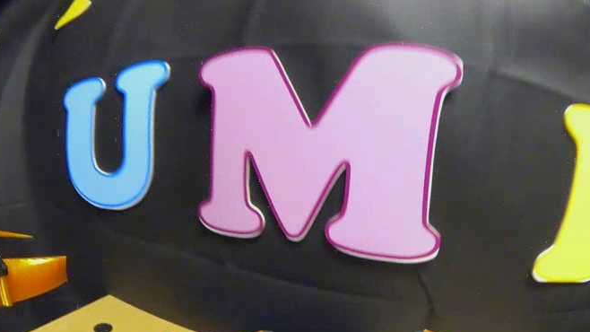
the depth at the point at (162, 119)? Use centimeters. 47.2 cm
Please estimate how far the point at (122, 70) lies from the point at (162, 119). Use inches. 8.2 in
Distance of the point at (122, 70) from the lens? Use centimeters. 51.1 cm
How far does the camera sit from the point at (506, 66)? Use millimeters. 294 mm
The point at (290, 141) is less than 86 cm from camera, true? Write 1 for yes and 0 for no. 1
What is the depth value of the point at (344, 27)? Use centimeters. 36.5 cm
